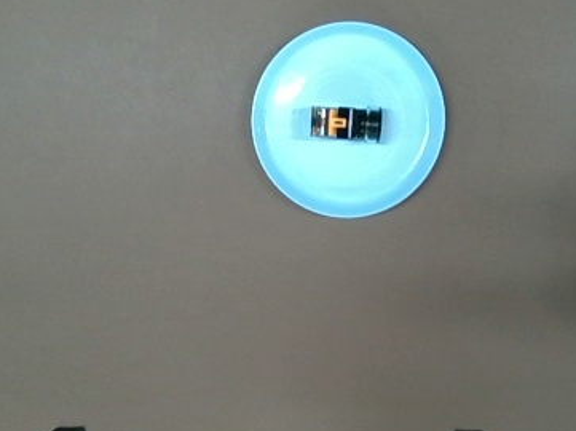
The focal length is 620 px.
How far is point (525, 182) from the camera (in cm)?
60.8
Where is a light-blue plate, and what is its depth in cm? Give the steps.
Location: (359, 64)
Opposite edges: (348, 23), (348, 217)
Size in the image = 217 - 23 = 194 px
Actual size ~ 18.5 cm
Depth = focal length * actual size / size in the image = 620 * 18.5 / 194 = 59.1 cm
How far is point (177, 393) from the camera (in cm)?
67.5
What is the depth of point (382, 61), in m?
0.590
